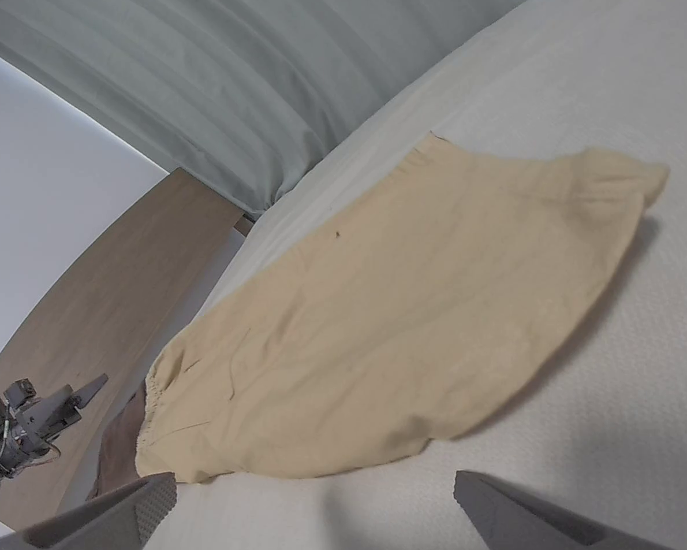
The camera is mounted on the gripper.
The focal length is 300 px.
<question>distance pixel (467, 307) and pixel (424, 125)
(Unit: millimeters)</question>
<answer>370 millimetres.</answer>
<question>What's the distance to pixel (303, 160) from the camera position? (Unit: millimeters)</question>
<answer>1177 millimetres.</answer>
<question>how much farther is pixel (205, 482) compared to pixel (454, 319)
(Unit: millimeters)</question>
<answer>95 millimetres.</answer>
